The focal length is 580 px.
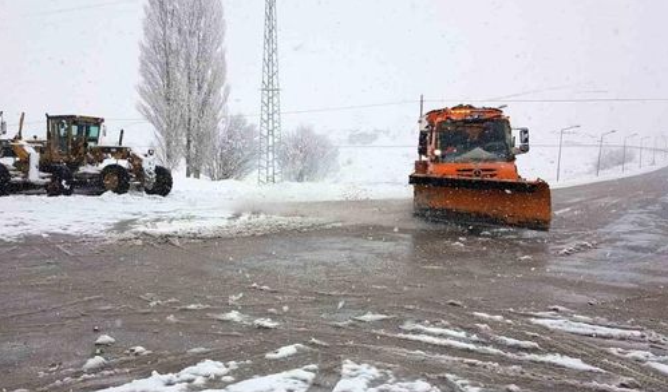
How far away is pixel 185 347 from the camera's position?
4.40m

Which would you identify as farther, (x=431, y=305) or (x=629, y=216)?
(x=629, y=216)

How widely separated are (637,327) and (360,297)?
2556 millimetres

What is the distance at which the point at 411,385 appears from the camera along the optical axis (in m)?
3.68

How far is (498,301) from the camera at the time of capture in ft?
19.2

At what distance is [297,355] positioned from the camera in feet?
13.9

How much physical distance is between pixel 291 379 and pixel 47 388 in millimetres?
1507

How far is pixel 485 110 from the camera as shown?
1274 cm

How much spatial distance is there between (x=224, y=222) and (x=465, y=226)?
498 cm

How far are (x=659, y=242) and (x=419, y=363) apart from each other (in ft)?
27.4

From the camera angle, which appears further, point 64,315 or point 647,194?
point 647,194

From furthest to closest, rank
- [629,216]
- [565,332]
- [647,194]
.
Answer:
[647,194], [629,216], [565,332]

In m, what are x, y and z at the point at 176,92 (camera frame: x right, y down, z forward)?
(-7.61, -4.97, 27.72)

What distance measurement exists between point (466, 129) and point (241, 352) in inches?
374

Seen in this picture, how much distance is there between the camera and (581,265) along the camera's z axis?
7986 mm

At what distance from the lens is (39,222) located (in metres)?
11.2

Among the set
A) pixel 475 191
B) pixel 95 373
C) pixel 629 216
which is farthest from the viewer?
pixel 629 216

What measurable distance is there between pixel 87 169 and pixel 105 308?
1257cm

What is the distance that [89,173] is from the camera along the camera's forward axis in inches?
658

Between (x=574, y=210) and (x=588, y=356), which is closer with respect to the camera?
(x=588, y=356)

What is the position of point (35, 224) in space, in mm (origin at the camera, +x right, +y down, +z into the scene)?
(-5682, 533, 11035)

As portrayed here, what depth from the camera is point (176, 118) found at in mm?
27884

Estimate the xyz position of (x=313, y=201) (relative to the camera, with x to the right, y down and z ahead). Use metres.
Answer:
(-0.65, 0.17, 18.75)
